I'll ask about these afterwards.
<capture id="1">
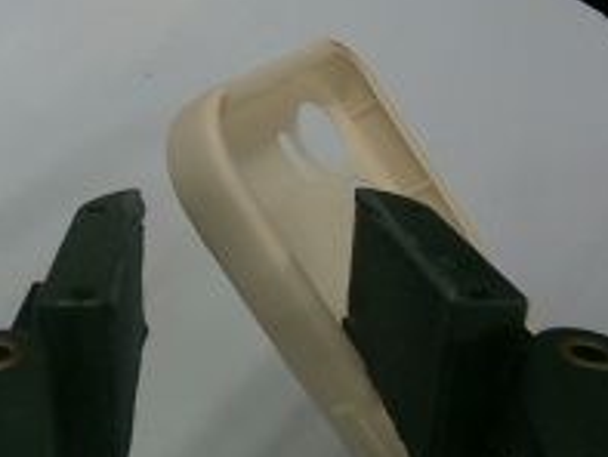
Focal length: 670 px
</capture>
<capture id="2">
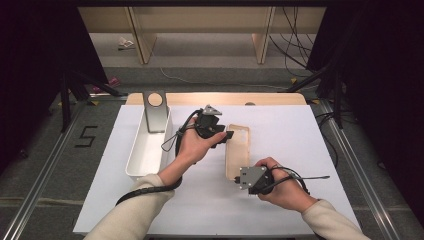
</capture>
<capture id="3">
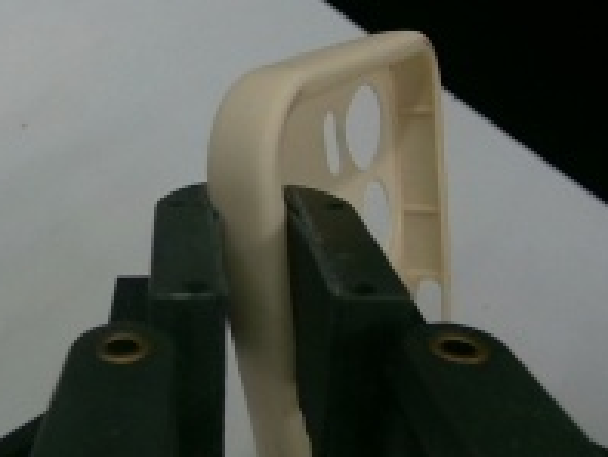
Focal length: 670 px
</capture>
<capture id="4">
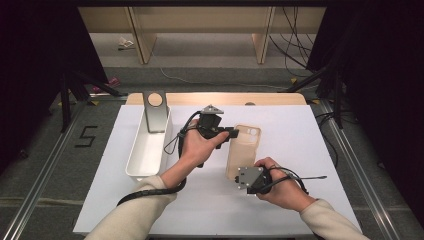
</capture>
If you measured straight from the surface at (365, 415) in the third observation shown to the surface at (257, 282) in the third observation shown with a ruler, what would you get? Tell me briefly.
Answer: It's about 28 mm.
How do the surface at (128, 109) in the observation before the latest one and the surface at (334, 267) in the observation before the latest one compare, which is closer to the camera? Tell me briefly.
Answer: The surface at (334, 267) in the observation before the latest one, I think.
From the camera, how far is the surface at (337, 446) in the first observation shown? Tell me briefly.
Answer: 235 mm from the camera.
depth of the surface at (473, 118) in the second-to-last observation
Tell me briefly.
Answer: About 443 mm from the camera.
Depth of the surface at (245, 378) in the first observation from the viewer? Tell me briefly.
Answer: Depth: 238 mm.
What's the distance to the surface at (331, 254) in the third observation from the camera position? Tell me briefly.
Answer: The surface at (331, 254) in the third observation sits about 88 mm away.
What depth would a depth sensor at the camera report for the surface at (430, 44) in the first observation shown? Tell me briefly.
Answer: 365 mm or so.
